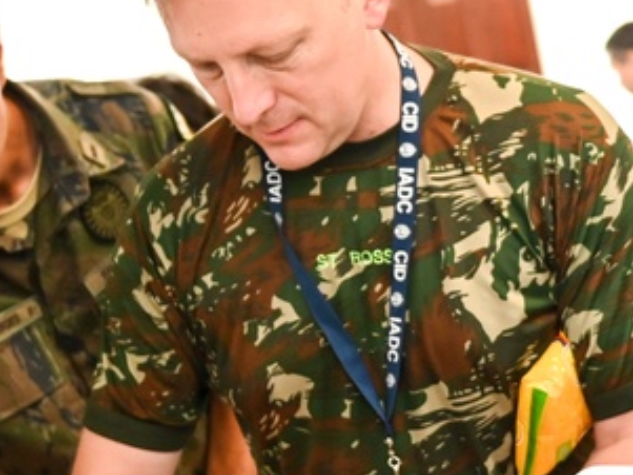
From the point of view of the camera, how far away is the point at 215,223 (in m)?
1.73

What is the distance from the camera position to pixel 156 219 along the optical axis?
1.76m

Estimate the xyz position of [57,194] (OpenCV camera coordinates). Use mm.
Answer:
(-292, -48, 2062)

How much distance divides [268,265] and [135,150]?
0.51 metres

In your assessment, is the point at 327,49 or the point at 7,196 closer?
the point at 327,49

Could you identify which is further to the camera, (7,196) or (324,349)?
(7,196)

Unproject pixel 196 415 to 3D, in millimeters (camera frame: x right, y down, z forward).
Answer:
(-118, 177, 1783)

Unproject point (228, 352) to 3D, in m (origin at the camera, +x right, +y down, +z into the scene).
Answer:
(-0.08, 0.11, 1.73)

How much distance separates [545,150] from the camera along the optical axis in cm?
166

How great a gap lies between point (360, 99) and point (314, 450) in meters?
0.35

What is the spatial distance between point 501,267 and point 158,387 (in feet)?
1.17

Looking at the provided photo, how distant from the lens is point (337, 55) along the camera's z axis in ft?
5.19

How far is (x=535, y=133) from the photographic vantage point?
1674 mm

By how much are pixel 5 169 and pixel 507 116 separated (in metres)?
0.66

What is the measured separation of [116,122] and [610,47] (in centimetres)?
439

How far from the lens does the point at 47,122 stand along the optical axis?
2115 millimetres

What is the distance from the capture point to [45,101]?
2.14 m

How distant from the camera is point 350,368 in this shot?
5.43ft

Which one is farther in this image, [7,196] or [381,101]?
[7,196]

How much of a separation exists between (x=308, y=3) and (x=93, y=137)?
64 cm

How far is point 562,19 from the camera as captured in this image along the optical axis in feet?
34.9
